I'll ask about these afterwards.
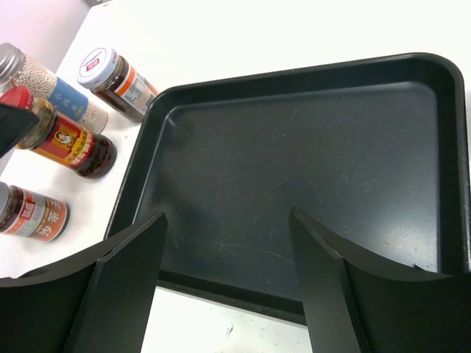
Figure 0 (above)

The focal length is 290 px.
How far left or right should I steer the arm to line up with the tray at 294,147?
Estimate: 6.5 centimetres right.
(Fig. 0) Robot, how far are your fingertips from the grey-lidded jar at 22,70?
Roughly 36.2 centimetres.
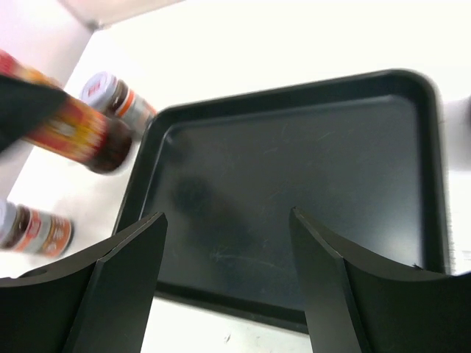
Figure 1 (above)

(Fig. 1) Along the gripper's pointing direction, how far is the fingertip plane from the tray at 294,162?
About 13.0 centimetres along the axis.
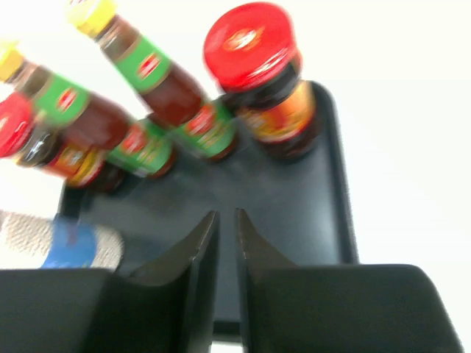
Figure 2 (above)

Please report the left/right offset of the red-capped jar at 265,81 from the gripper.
2.3 centimetres right or so.
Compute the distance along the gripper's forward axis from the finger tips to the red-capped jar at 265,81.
Close to 7.7 centimetres.
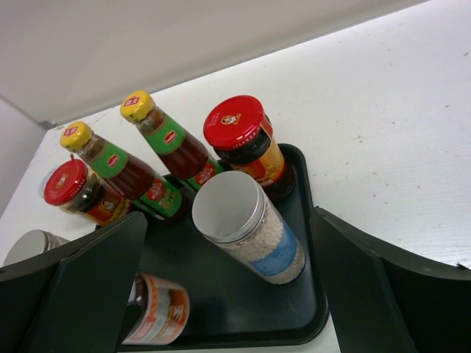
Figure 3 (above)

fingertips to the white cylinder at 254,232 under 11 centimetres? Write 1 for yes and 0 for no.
1
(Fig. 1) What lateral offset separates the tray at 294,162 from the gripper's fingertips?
6.7 centimetres right, roughly.
